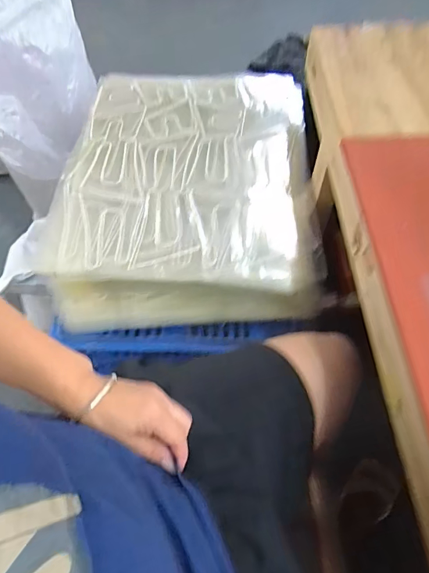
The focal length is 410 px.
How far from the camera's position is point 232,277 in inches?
25.93

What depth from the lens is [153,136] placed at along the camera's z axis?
0.838 meters

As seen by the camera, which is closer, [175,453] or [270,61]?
[175,453]

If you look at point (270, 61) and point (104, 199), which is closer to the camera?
point (104, 199)

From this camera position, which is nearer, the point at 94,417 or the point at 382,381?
the point at 94,417

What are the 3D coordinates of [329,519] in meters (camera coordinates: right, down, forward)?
(0.251, 0.509, 0.892)

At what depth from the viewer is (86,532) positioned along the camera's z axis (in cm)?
21.6

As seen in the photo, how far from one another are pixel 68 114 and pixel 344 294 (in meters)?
0.859

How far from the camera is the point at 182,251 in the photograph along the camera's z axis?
688mm

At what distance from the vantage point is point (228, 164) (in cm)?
78.4

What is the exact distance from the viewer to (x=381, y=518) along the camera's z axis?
87.5 cm

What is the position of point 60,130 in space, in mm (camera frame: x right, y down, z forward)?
(-406, -410, 1096)

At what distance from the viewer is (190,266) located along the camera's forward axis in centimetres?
67.4

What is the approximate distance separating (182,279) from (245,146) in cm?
32.2

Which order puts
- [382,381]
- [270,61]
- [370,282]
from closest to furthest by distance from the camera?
[382,381] < [370,282] < [270,61]

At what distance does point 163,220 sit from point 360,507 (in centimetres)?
75.3

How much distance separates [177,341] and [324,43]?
0.590 m

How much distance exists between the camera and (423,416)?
1.317 feet

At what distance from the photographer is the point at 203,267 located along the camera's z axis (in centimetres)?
67.2

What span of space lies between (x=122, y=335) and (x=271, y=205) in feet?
1.148

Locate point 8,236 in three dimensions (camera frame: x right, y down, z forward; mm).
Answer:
(-752, -181, 1511)

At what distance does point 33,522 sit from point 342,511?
2.975 feet

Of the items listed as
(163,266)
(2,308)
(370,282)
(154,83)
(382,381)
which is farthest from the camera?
(154,83)
